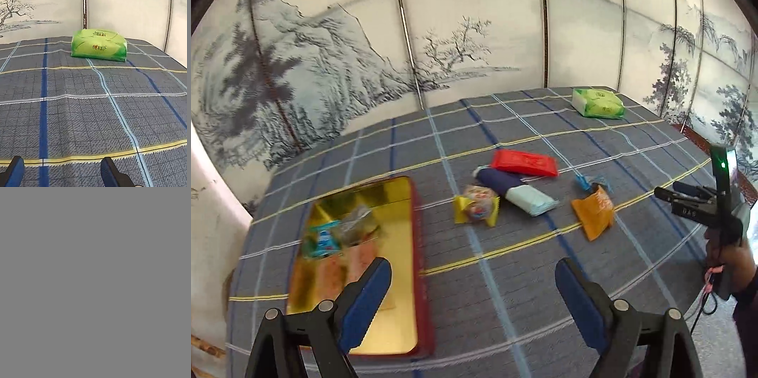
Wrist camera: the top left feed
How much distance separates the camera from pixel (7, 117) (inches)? 7.1
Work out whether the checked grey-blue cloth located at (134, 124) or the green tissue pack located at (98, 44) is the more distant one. green tissue pack
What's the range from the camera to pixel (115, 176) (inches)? 3.1
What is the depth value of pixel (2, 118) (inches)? 7.0
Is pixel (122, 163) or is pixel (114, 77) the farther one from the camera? pixel (114, 77)
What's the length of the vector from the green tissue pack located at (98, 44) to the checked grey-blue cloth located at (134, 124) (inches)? 8.8
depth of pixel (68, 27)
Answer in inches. 25.5
